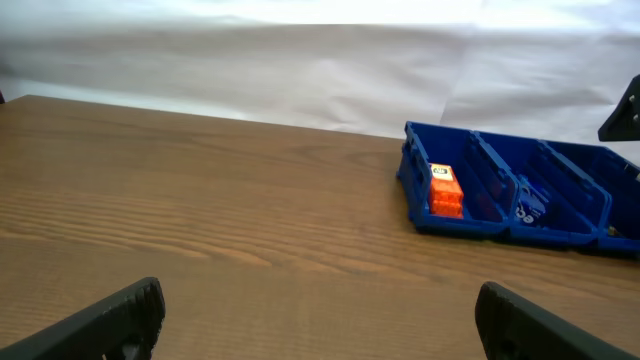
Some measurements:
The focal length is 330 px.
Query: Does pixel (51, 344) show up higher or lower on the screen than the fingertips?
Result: lower
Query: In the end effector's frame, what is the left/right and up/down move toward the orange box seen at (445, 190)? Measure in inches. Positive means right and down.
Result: (5.6, 4.4)
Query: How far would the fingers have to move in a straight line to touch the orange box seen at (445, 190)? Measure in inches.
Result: 13.4
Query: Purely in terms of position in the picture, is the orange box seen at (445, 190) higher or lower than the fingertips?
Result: higher
